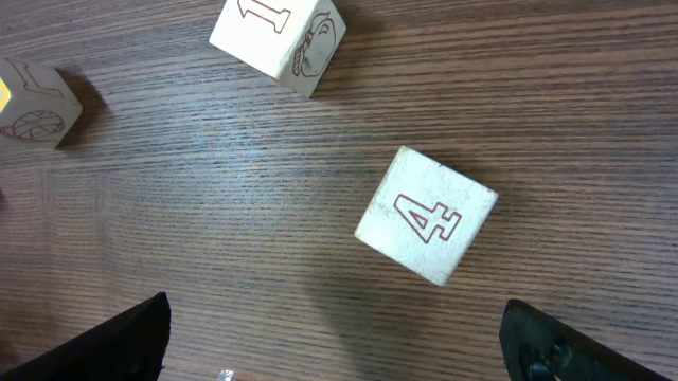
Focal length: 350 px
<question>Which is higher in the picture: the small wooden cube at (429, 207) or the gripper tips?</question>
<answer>the small wooden cube at (429, 207)</answer>
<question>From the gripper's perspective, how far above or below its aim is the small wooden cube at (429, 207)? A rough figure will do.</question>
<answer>up: 1 inch</answer>
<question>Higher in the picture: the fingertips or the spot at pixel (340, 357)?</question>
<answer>the fingertips</answer>
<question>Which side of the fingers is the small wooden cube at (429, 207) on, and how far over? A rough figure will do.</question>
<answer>right: 1 inch</answer>
